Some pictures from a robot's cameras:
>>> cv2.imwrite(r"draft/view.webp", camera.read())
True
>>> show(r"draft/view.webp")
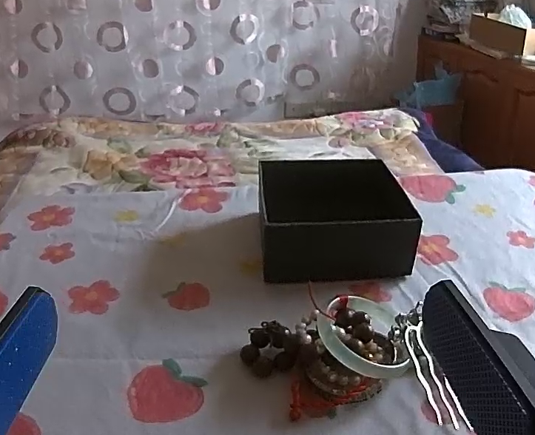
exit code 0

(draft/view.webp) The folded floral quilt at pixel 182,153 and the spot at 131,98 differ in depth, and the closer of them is the folded floral quilt at pixel 182,153.
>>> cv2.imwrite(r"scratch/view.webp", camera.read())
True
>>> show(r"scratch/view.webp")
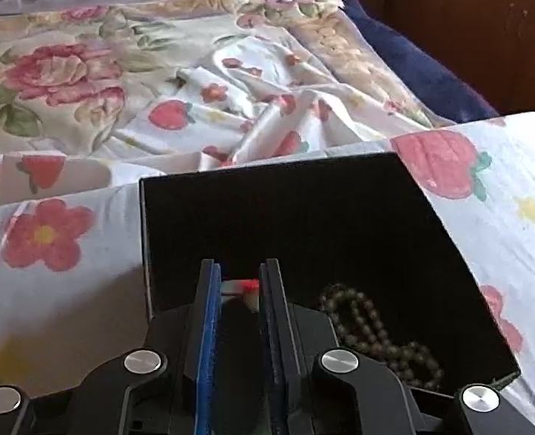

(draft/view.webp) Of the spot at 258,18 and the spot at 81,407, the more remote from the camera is the spot at 258,18.
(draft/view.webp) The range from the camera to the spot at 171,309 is 0.3 metres.
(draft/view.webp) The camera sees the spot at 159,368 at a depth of 0.3 metres.
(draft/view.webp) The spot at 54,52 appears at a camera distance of 1.9 metres.
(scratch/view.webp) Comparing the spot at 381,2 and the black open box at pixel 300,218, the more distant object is the spot at 381,2.
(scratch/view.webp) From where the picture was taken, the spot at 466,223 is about 0.3 metres away.
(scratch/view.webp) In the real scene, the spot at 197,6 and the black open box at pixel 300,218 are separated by 1.1 metres, point to point.
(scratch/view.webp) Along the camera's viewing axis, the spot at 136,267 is 0.2 metres out.
